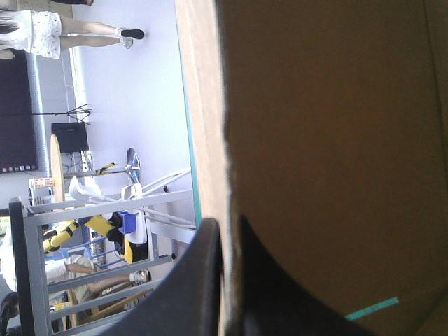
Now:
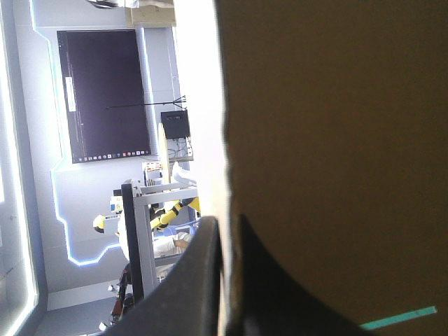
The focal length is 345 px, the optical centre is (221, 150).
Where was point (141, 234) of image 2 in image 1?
[32, 258]
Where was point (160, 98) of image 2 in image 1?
[51, 108]
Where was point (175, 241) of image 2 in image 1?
[67, 265]
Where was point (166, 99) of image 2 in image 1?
[58, 110]
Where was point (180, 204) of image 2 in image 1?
[75, 223]
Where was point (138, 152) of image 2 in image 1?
[22, 168]
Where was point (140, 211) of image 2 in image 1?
[31, 233]
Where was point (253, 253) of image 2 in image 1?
on the gripper
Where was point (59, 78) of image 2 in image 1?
out of view
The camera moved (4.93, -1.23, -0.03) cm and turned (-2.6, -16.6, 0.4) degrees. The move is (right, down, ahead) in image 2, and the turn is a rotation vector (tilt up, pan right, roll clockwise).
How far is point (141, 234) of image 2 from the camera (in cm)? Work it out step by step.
Match in image 1: (32, 258)
Lens distortion: small
Corrected for the turn = (32, 258) rotated by (2.6, 16.6, -0.4) degrees = (149, 232)
Shift in x = 149 - 141 = 8 px, too small to triangulate
Depth ~ 175.2 cm
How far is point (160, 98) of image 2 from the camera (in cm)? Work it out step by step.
Match in image 1: (51, 108)
Lens distortion: small
Corrected for the turn = (51, 108) rotated by (2.6, 16.6, -0.4) degrees = (162, 97)
Shift in x = 162 - 160 = 2 px, too small to triangulate
Depth ~ 513.2 cm
